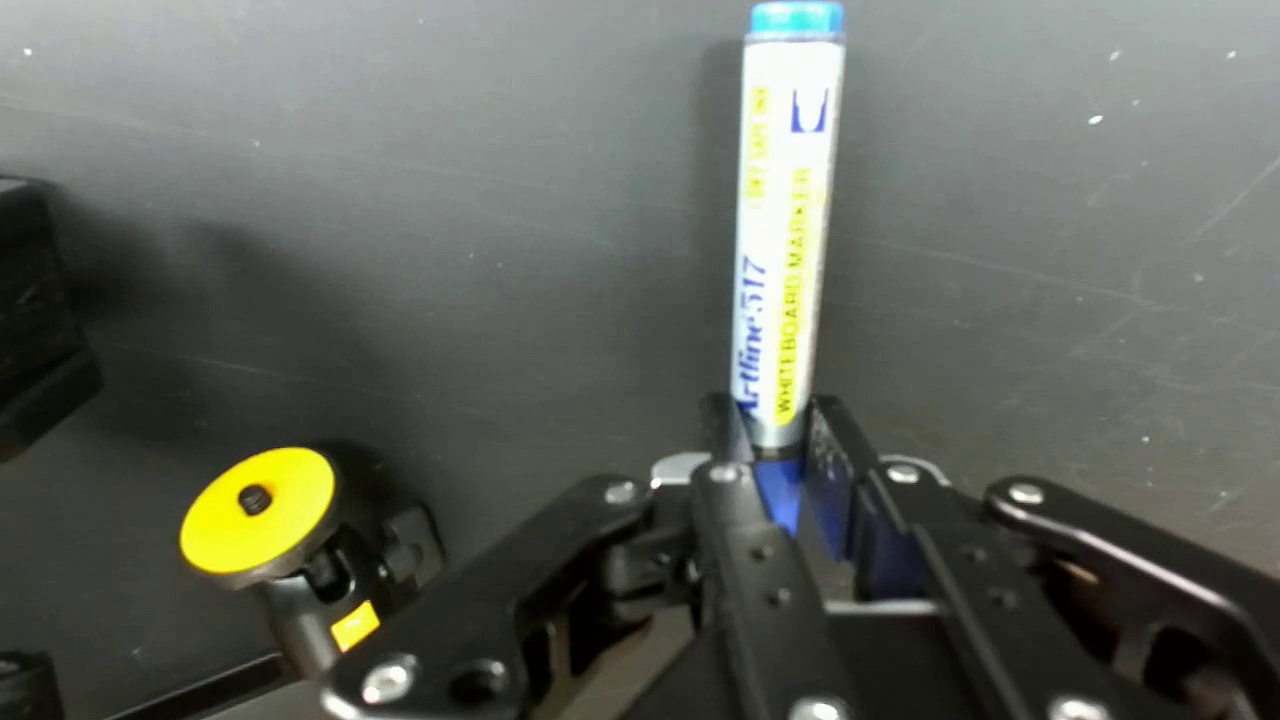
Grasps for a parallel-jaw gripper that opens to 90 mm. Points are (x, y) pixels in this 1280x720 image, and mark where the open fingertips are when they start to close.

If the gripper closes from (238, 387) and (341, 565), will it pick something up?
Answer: Yes

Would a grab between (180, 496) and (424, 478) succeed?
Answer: Yes

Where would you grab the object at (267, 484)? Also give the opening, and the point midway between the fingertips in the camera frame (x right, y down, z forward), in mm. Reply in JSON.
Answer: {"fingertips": [[154, 463], [442, 501]], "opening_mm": 71, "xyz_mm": [-86, 30, 183]}

